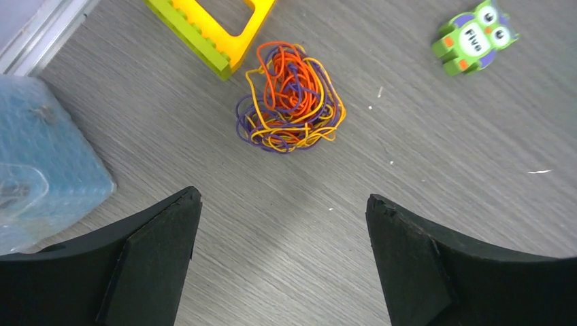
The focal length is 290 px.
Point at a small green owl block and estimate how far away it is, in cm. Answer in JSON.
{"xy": [477, 33], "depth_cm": 26.8}
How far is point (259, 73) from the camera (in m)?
0.263
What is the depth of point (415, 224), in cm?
9.9
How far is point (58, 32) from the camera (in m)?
0.245
